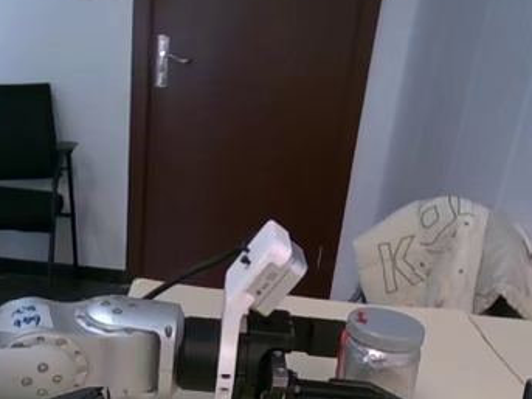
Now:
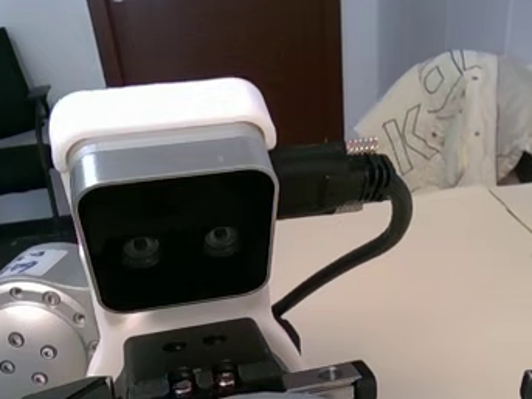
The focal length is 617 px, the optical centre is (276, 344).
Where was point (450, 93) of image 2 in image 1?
[442, 232]
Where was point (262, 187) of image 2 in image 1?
moved
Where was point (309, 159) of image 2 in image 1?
moved
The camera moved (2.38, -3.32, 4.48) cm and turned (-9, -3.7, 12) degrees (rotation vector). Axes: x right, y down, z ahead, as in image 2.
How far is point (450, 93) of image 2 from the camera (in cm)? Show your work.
Match in image 1: (442, 232)
Lens distortion: small
With the camera's turn undone = (442, 232) rotated by (9, 3.7, -12) degrees = (455, 86)
Disparity in y = 86 − 93 = -7 px, too small to triangulate
Estimated depth ≈ 128.4 cm
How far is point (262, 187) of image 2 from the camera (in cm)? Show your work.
Match in image 1: it moved, so can't triangulate
Estimated depth ≈ 12.8 cm
